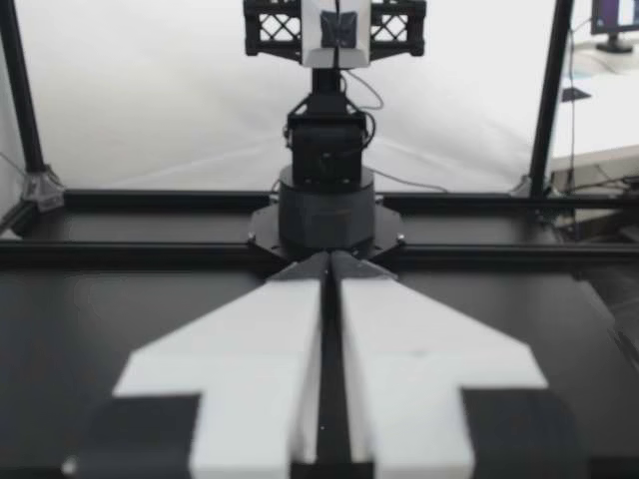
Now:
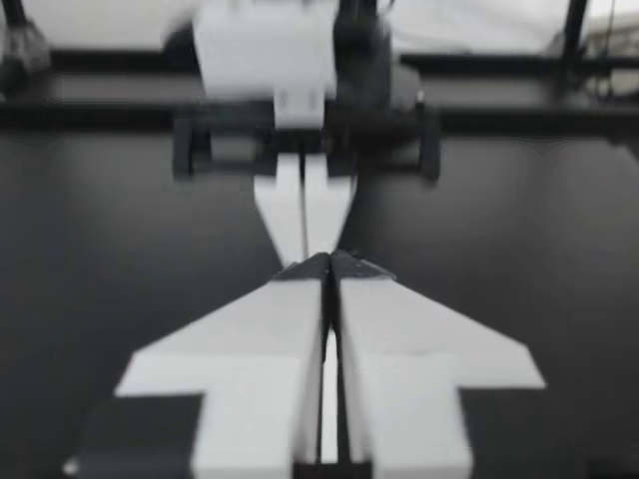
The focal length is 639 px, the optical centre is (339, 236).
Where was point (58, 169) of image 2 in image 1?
[68, 305]
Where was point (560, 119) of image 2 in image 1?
[529, 256]
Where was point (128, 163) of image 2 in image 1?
[133, 299]
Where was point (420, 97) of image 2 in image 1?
[402, 237]
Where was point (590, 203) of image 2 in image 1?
[558, 335]
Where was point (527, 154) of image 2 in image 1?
[500, 289]
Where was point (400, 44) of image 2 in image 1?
[382, 185]
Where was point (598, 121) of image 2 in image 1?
[564, 258]
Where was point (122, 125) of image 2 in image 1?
[128, 263]
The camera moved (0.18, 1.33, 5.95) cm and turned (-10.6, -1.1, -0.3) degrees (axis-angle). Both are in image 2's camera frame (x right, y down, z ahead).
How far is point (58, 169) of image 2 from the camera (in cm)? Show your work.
Match in image 1: (68, 305)
Lens distortion: small
With the camera's turn undone = (68, 305) rotated by (10.6, 1.1, 0.3) degrees = (83, 185)
Disparity in x = 83 - 58 = 25 px
Pixels from centre = 83 - 339 = -256 px
Depth = (focal length × move right - pixels from centre × move ahead) / disparity = (639 × 0.18 - (-256) × 5.95) / 25 = (115.02 - (-1523.2)) / 25 = 1638.22 / 25 = 65.5 cm
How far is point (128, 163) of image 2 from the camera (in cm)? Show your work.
Match in image 1: (133, 299)
Lens distortion: small
With the camera's turn undone = (133, 299) rotated by (10.6, 1.1, 0.3) degrees = (147, 179)
Disparity in x = 147 - 128 = 19 px
Pixels from centre = 147 - 339 = -192 px
Depth = (focal length × move right - pixels from centre × move ahead) / disparity = (639 × 0.18 - (-192) × 5.95) / 19 = (115.02 - (-1142.4)) / 19 = 1257.42 / 19 = 66.2 cm
